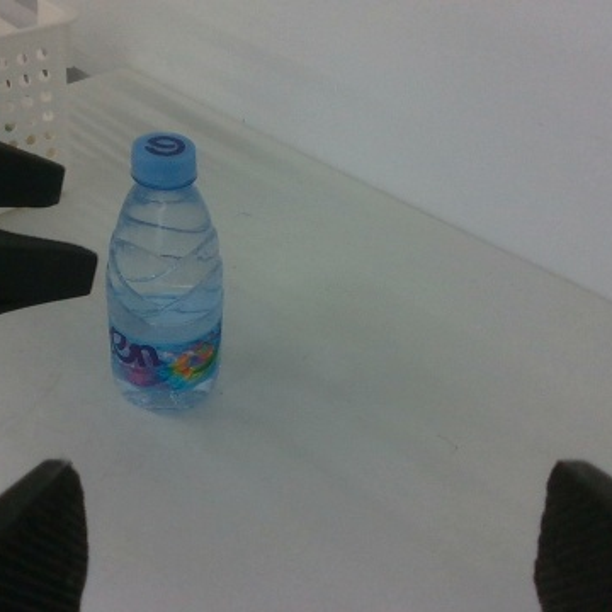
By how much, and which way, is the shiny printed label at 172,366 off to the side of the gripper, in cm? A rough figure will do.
left 6 cm
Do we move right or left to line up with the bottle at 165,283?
left
